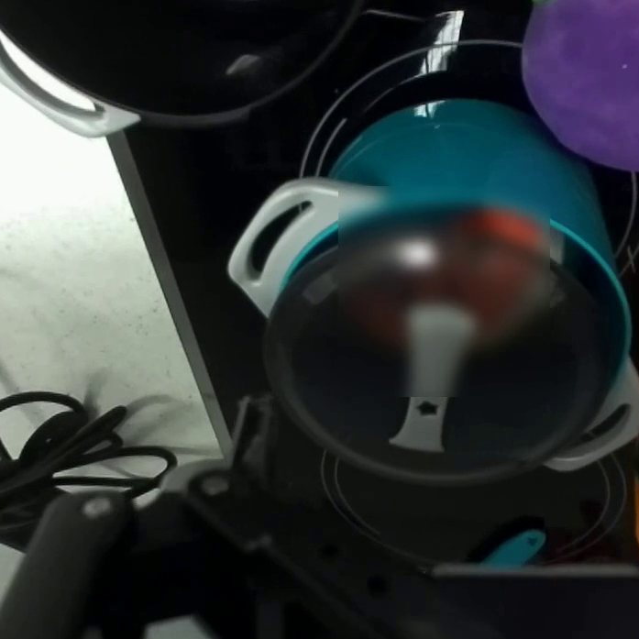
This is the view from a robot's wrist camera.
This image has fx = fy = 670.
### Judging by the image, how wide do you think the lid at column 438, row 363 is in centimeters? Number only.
10.9

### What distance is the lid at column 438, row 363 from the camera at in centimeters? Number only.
20.3

